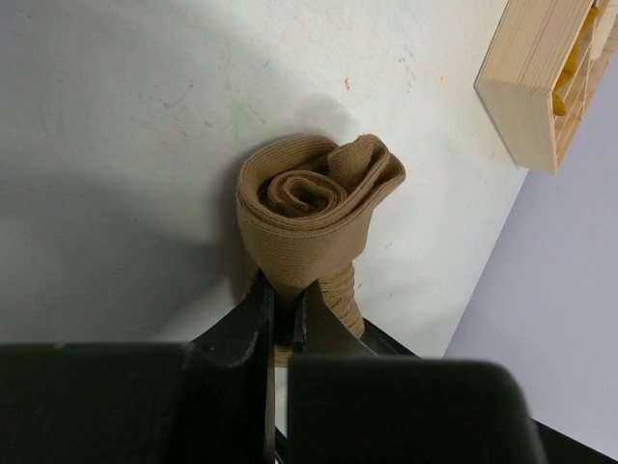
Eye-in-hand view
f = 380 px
<question>Is the rolled tan sock located at (x=311, y=197) nearer to the point the photo was taken from than point (x=177, y=121)? Return JSON.</question>
<answer>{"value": false}</answer>
<question>Is point (x=141, y=338) nearer to the point the photo was taken from than point (x=538, y=337)? Return JSON.</question>
<answer>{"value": true}</answer>
<question>Is point (x=584, y=217) nearer to the point the photo was taken from than point (x=223, y=281)? Return JSON.</question>
<answer>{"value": false}</answer>
<question>What is the depth value of point (x=149, y=238) (meters)? A rough figure will do. Return JSON.</question>
<answer>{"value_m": 0.12}</answer>
